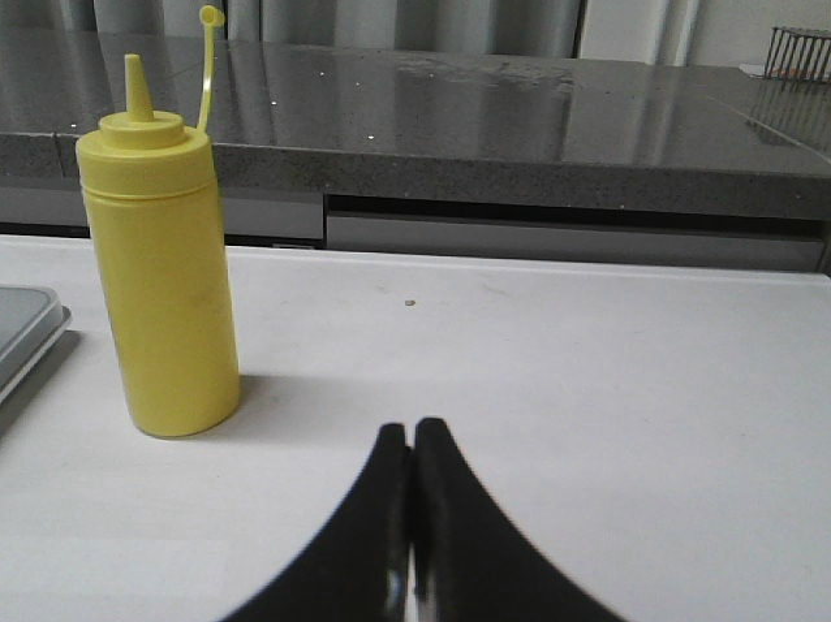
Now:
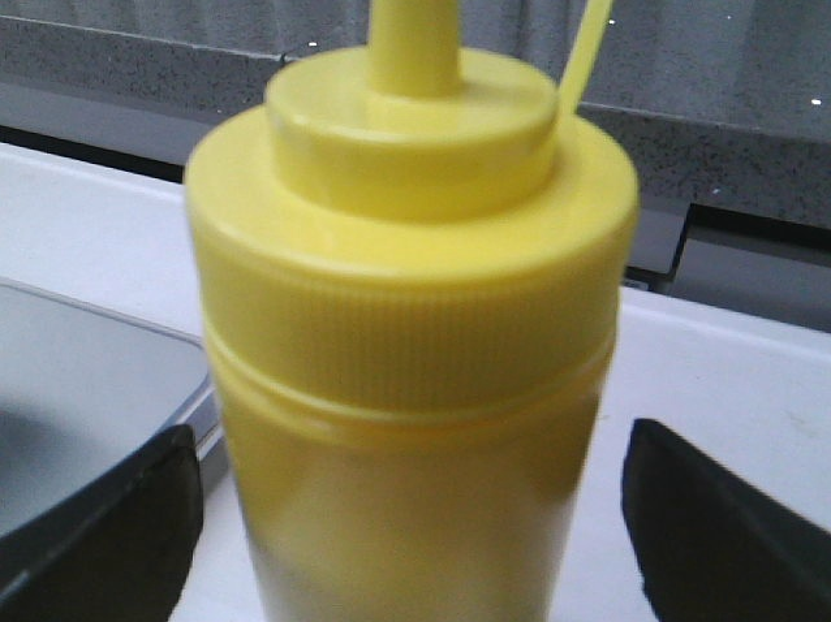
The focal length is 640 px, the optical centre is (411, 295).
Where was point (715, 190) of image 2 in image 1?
[327, 184]
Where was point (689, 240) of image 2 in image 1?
[328, 217]
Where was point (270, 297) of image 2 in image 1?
[108, 168]
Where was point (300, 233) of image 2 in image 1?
[114, 153]
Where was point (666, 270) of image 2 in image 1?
[320, 237]
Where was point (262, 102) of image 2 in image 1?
[41, 164]
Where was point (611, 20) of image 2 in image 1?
[275, 101]
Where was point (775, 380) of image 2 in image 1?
[373, 276]
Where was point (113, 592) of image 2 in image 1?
on the gripper
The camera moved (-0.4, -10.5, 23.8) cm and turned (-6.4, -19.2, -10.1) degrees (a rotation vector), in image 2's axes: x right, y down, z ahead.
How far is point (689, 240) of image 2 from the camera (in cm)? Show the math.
Same point in image 1: (328, 217)
Lens distortion: small
With the camera's turn undone = (328, 217) rotated by (6.4, 19.2, 10.1) degrees = (567, 146)
Disparity in x = 567 − 689 = -122 px
Pixels from centre = 567 − 411 = 156 px
Depth = (focal length × move right − pixels from centre × move ahead) / disparity = (640 × (-0.4) − 156 × 23.8) / (-122) = (-256 − 3712.8) / (-122) = -3968.8 / (-122) = 32.5 cm
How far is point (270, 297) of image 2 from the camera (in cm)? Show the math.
Same point in image 1: (108, 168)
Lens distortion: small
With the camera's turn undone = (108, 168) rotated by (6.4, 19.2, 10.1) degrees = (367, 75)
Disparity in y = 75 − 297 = -222 px
Pixels from centre = 75 − 295 = -220 px
Depth = (focal length × move down − pixels from centre × move ahead) / disparity = (640 × (-10.5) − (-220) × 23.8) / (-222) = (-6720 − (-5236)) / (-222) = -1484 / (-222) = 6.7 cm
